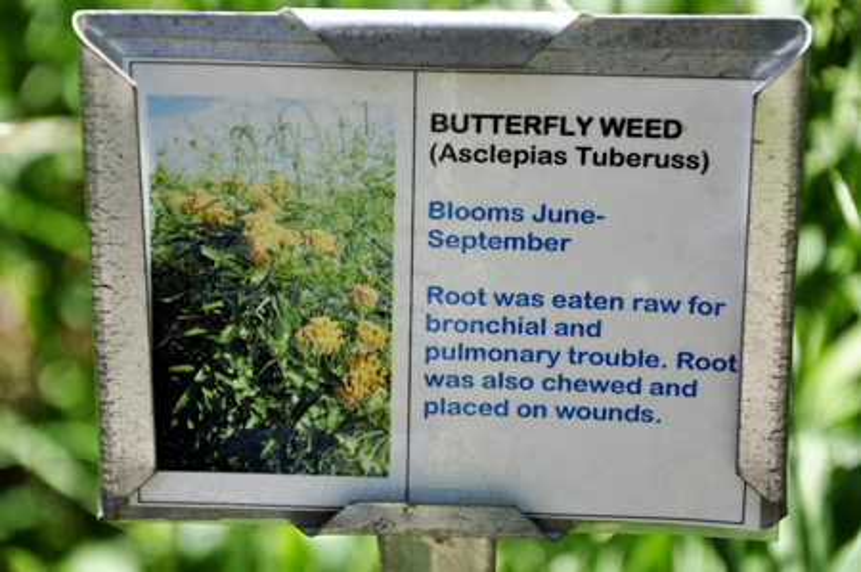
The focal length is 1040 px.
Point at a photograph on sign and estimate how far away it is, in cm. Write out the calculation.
Location: (270, 274)
Edge pixels: (251, 75), (289, 473)
Size in pixels = sqrt((289 - 251)^2 + (473 - 75)^2) = 400 px
True size ≈ 8.6 cm
Distance from the camera = focal length * true size / size in pixels = 1040 * 8.6 / 400 = 22.4 cm
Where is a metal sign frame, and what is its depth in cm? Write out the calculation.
Location: (437, 50)
Edge pixels: (92, 222), (798, 188)
Size in pixels = sqrt((798 - 92)^2 + (222 - 188)^2) = 707 px
True size ≈ 14.9 cm
Distance from the camera = focal length * true size / size in pixels = 1040 * 14.9 / 707 = 21.9 cm
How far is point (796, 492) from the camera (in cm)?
28.8
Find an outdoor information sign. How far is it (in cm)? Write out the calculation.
Location: (442, 263)
Edge pixels: (92, 251), (787, 274)
Size in pixels = sqrt((787 - 92)^2 + (274 - 251)^2) = 695 px
True size ≈ 14.9 cm
Distance from the camera = focal length * true size / size in pixels = 1040 * 14.9 / 695 = 22.3 cm
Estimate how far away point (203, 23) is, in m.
0.219
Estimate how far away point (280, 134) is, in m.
0.219
